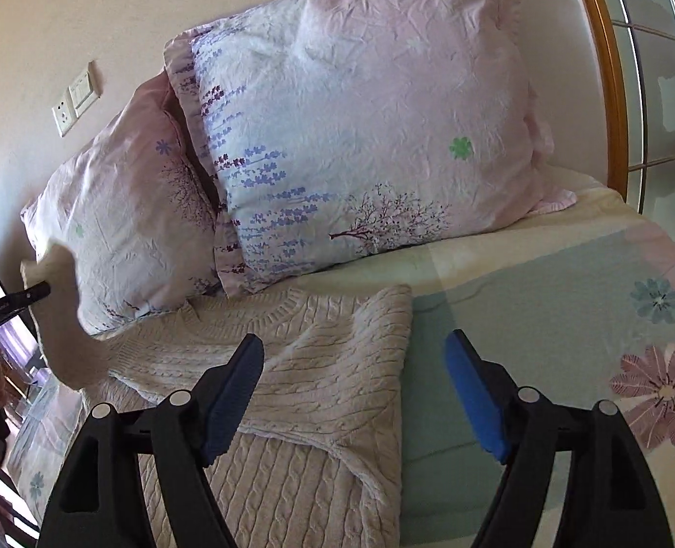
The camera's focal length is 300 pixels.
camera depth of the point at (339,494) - 14.2 centimetres
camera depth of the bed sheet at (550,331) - 17.2 centimetres
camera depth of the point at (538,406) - 6.3 centimetres
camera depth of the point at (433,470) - 14.0 centimetres
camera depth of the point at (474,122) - 23.0 centimetres
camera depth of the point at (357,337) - 24.0 centimetres
